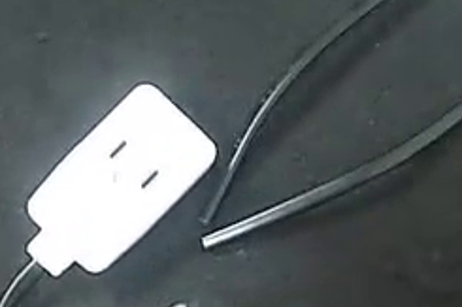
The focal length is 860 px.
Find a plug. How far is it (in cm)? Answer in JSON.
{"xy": [146, 155], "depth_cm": 23.3}
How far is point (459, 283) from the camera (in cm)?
24.7
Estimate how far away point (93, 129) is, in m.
0.26
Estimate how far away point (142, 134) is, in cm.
23.3
